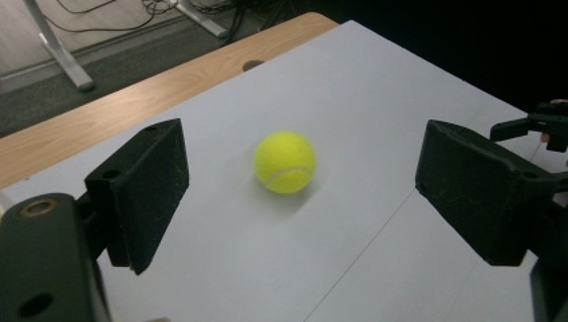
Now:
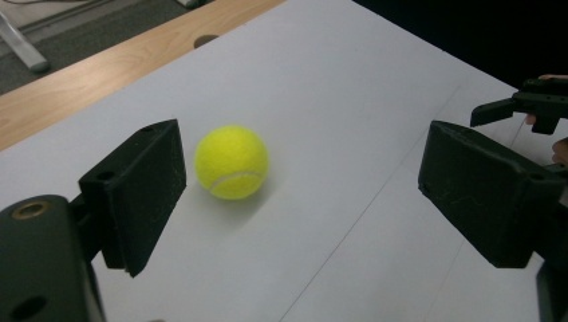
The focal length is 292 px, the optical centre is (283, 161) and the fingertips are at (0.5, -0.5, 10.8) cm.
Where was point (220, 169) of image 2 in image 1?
[279, 164]
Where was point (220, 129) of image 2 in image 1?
[277, 133]
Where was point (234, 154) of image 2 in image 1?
[291, 152]
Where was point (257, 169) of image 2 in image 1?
[309, 167]
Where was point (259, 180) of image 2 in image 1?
[309, 177]
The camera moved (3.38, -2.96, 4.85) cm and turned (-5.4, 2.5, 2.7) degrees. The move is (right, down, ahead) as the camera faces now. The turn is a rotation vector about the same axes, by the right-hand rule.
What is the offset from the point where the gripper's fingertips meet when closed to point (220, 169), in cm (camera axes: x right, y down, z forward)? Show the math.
Same point in image 1: (279, 164)
Lens distortion: small
Corrected for the turn = (279, 164) rotated by (5.4, -2.5, -2.7) degrees = (266, 137)
Disparity in x = 266 − 220 = 46 px
Pixels from centre = 266 − 283 = -17 px
Depth = (focal length × move right − pixels from centre × move ahead) ÷ disparity = (292 × 3.38 − (-17) × 4.85) ÷ 46 = (986.96 − (-82.45)) ÷ 46 = 1069.41 ÷ 46 = 23.2 cm
Right of the camera = (x − centre x) × depth ÷ focal length = (220 − 283) × 23.2 ÷ 292 = -5.0 cm
Down from the camera = (y − centre y) × depth ÷ focal length = (169 − 161) × 23.2 ÷ 292 = 0.6 cm
Offset = (right, down, depth) − fingertips = (-5.0, 0.6, 23.2) − (0.5, -0.5, 10.8) = (-5.5, 1.1, 12.4) cm
Between the fingers? no
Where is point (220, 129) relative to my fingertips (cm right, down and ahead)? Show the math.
Same point in image 1: (277, 133)
Lens distortion: small
Corrected for the turn = (277, 133) rotated by (5.4, -2.5, -2.7) degrees = (262, 105)
Disparity in x = 262 − 220 = 42 px
Pixels from centre = 262 − 283 = -21 px
Depth = (focal length × move right − pixels from centre × move ahead) ÷ disparity = (292 × 3.38 − (-21) × 4.85) ÷ 42 = (986.96 − (-101.85)) ÷ 42 = 1088.81 ÷ 42 = 25.9 cm
Right of the camera = (x − centre x) × depth ÷ focal length = (220 − 283) × 25.9 ÷ 292 = -5.6 cm
Down from the camera = (y − centre y) × depth ÷ focal length = (129 − 161) × 25.9 ÷ 292 = -2.8 cm
Offset = (right, down, depth) − fingertips = (-5.6, -2.8, 25.9) − (0.5, -0.5, 10.8) = (-6.1, -2.3, 15.1) cm
Between the fingers? no
